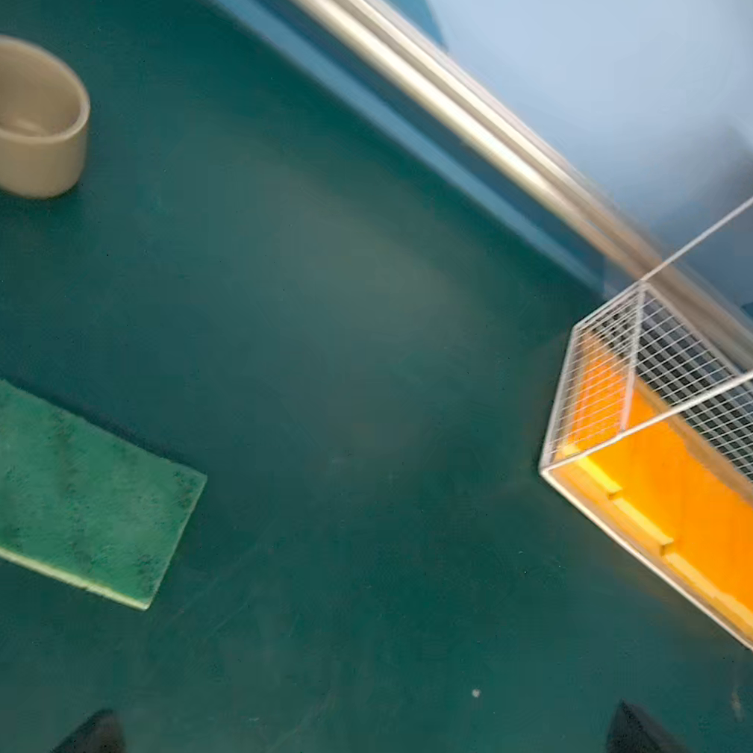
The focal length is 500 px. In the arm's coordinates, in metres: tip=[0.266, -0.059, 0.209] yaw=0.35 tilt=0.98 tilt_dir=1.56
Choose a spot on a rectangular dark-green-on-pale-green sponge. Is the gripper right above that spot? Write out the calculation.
Rectangular dark-green-on-pale-green sponge: at (29, 484)
Going straight down, the gripper lands at: (183, 674)
Error right in the image: about -0.085 m
Error up in the image: about 0.079 m
Image right, in the arm's axes = (cos(yaw), sin(yaw)) = (cos(0.35), sin(0.35)) = (0.939, 0.343)
Image up, in the arm's axes = (-sin(yaw), cos(yaw)) = (-0.343, 0.939)
Move = error right * image right + error up * image up = -0.085 * (0.939, 0.343) + 0.079 * (-0.343, 0.939) = (-0.107, 0.045) m
Target = tip + move = (0.266, -0.059) + (-0.107, 0.045) = (0.159, -0.014) m
Length of the move = sqrt((-0.107)^2 + 0.045^2) = 0.116 m
Lined up (within 0.02 m)? 0.116 >= 0.02, so no
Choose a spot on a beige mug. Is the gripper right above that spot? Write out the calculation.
Beige mug: at (19, 105)
Going straight down, the gripper lands at: (183, 674)
Error right in the image: about -0.134 m
Error up in the image: about 0.271 m
Image right, in the arm's axes = (cos(yaw), sin(yaw)) = (cos(0.35), sin(0.35)) = (0.939, 0.343)
Image up, in the arm's axes = (-sin(yaw), cos(yaw)) = (-0.343, 0.939)
Move = error right * image right + error up * image up = -0.134 * (0.939, 0.343) + 0.271 * (-0.343, 0.939) = (-0.219, 0.209) m
Target = tip + move = (0.266, -0.059) + (-0.219, 0.209) = (0.047, 0.150) m
Length of the move = sqrt((-0.219)^2 + 0.209^2) = 0.303 m
Lined up (within 0.02 m)? 0.303 >= 0.02, so no
